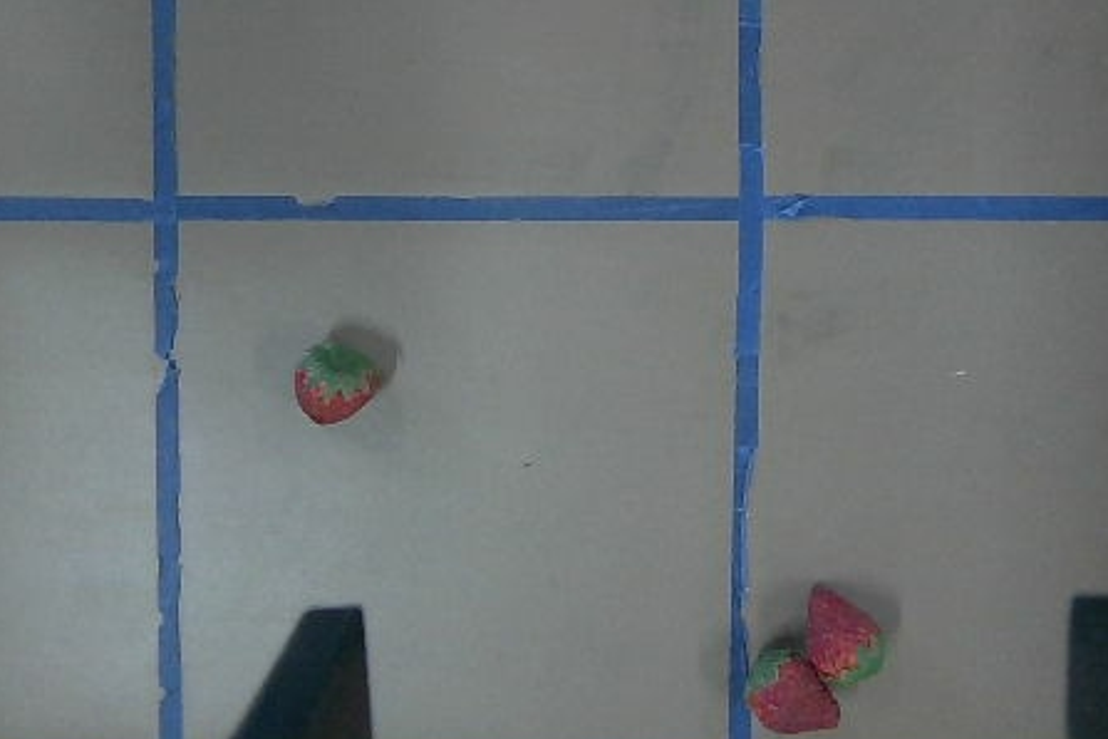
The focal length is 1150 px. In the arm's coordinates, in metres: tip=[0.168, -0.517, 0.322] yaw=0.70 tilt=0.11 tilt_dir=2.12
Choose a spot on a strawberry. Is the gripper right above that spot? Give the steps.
Strawberry: pixel (787, 695)
Where the gripper would land: (649, 360)
Offset right in the picture ≈ 0.052 m
Offset up in the picture ≈ -0.135 m
Picture right, in the arm's axes = (cos(yaw), sin(yaw)) = (cos(0.70), sin(0.70)) = (0.765, 0.644)
Picture up, in the arm's axes = (-sin(yaw), cos(yaw)) = (-0.644, 0.765)
Move = offset right × picture right + offset up × picture up = 0.052 × (0.765, 0.644) + (-0.135) × (-0.644, 0.765) = (0.127, -0.070) m
New position = tip + move = (0.168, -0.517) + (0.127, -0.070) = (0.295, -0.587) m
Distance to move = √(0.127² + (-0.070)²) = 0.145 m
Lined up (within 0.02 m)? 0.145 ≥ 0.02, so no
